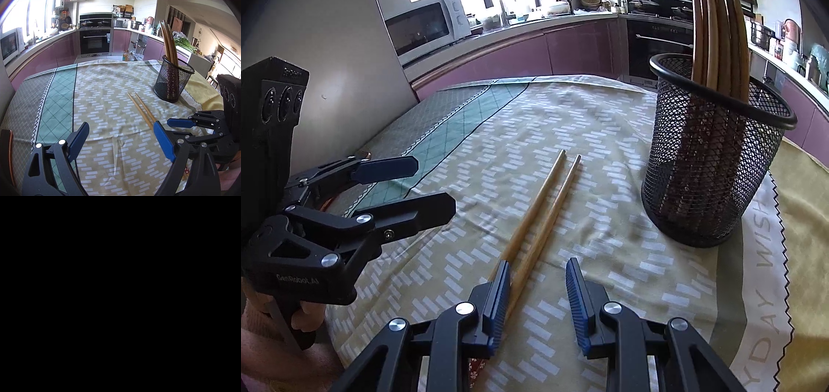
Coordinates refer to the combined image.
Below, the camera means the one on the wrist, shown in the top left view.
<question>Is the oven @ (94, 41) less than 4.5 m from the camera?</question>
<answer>Yes.</answer>
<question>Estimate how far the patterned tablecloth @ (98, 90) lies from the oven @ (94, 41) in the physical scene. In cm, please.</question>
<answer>219.1 cm.</answer>
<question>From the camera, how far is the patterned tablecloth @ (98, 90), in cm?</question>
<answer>21.5 cm.</answer>
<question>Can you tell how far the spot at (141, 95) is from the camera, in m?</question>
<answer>0.220 m.</answer>
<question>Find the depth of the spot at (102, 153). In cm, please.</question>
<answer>11.9 cm.</answer>
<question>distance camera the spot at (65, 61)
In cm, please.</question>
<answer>110.5 cm.</answer>
